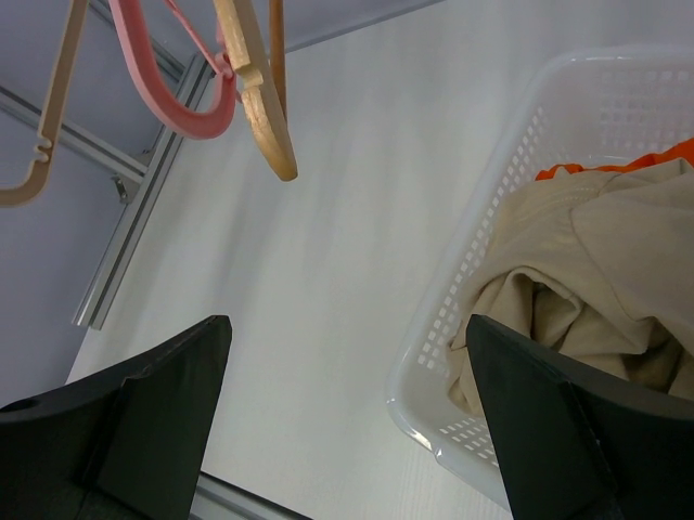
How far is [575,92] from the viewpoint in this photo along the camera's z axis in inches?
14.46

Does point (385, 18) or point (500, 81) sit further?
point (385, 18)

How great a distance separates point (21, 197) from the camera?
1.191 ft

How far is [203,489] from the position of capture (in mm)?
508

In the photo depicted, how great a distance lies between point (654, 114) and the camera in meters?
0.35

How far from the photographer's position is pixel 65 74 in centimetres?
41.0

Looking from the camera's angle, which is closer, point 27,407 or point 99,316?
point 27,407

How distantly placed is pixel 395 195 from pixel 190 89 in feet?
1.98

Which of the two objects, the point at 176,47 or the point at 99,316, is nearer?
the point at 99,316

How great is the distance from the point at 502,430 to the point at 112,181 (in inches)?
34.73

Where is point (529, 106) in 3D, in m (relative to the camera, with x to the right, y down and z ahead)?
(0.152, -0.135, 0.359)

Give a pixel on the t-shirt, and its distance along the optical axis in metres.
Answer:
[586, 271], 0.186 metres

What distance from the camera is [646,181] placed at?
270mm

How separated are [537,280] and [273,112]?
153 mm

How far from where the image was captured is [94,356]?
733mm

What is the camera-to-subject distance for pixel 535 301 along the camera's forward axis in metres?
0.23

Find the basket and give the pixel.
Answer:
(455, 314)

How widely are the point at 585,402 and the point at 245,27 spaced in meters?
0.21

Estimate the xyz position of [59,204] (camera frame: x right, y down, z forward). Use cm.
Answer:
(-51.7, -10.7, 74.3)
